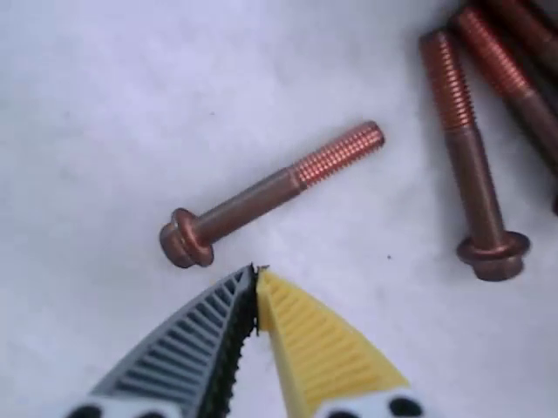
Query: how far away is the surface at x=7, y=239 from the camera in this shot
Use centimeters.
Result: 14.5 cm
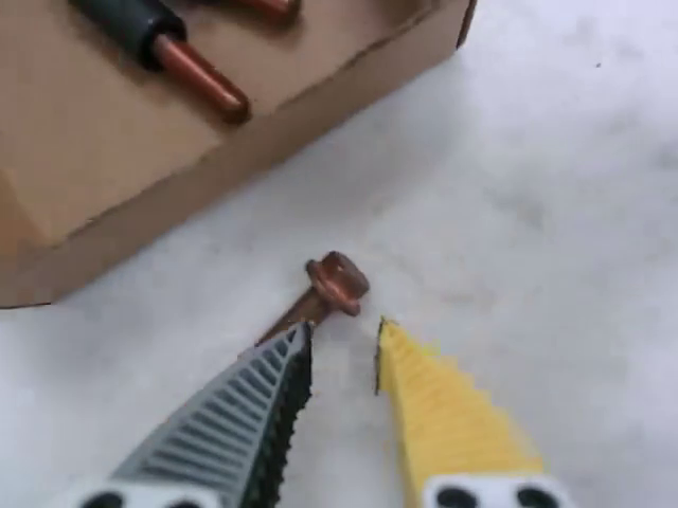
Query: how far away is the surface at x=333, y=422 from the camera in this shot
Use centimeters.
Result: 15.1 cm
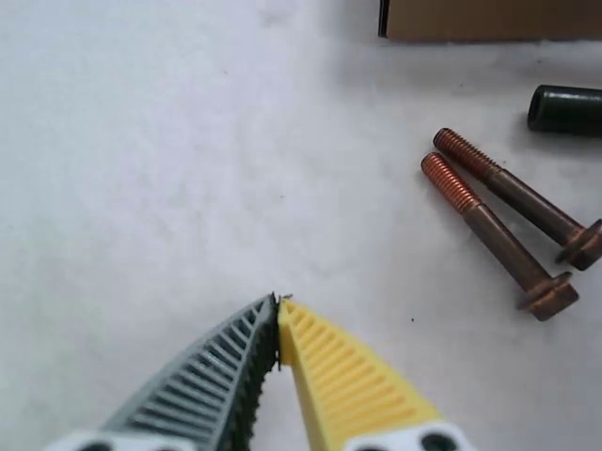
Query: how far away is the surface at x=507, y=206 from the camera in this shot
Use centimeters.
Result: 16.8 cm
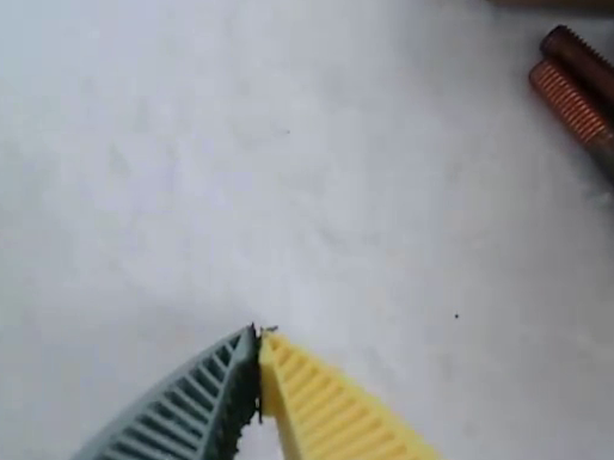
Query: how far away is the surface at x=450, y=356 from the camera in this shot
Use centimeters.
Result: 14.9 cm
